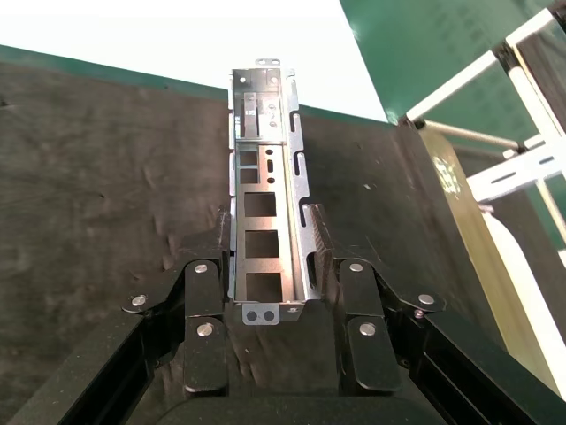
**Distance of pixel (71, 290) from the lens?**
12.6cm.

**How far apart are pixel (125, 188) and pixel (49, 331) in real space, point to point?**
6.0cm.

**In this picture, how far from the camera is pixel (103, 355)?**
8.2cm.

**Find the depth of pixel (52, 370).**
11.5cm.

**whats closer to the camera pixel (190, 184) or pixel (349, 316)**
Pixel (349, 316).

**What's the z-distance of pixel (125, 188) from the camera?**
15.2cm.

**depth of pixel (49, 331)**
11.8cm.

**how far away is pixel (103, 355) from pixel (349, 316)**
5.9cm.

